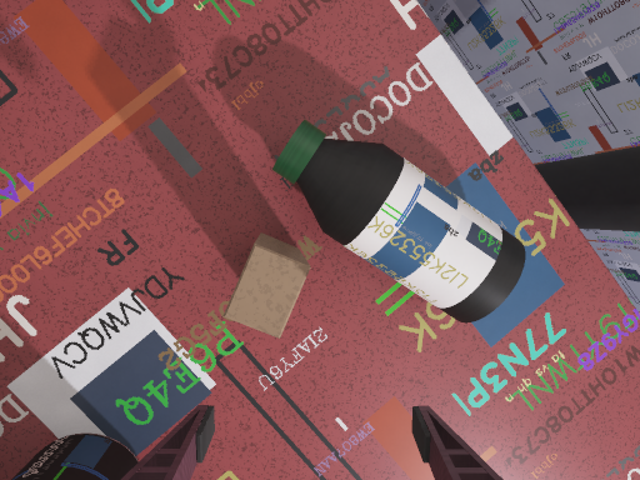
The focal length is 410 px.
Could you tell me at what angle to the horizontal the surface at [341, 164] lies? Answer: 31 deg
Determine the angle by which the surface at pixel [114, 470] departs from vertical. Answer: 0 deg
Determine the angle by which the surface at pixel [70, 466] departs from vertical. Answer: 0 deg
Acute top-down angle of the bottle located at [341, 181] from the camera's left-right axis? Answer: 33 deg
